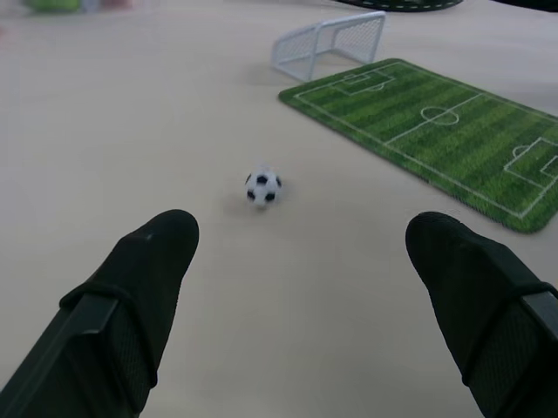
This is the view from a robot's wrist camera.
1. Exceeds 0.05 m in width: the tiny black-and-white soccer ball seen at (264, 185)? True or false?
False
2. Tell me the distance between the camera and the tiny black-and-white soccer ball seen at (264, 185). Measure in m.
0.195 m
